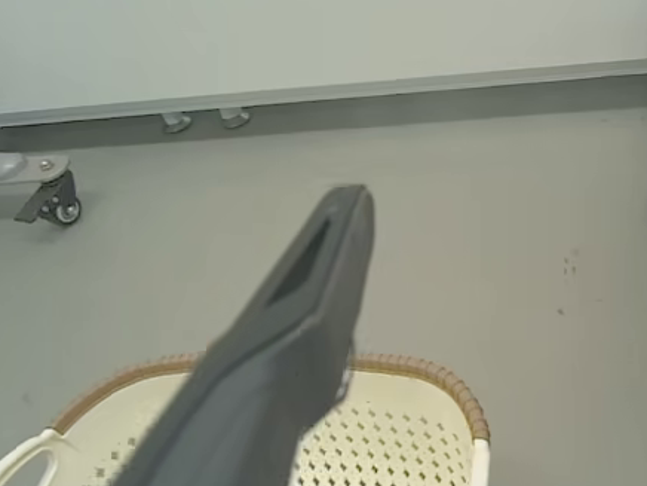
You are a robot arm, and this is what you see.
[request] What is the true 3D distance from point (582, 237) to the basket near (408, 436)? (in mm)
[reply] 358
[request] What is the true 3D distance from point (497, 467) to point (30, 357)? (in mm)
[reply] 547
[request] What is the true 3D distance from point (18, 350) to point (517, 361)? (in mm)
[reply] 568
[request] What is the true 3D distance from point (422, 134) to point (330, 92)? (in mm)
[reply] 139
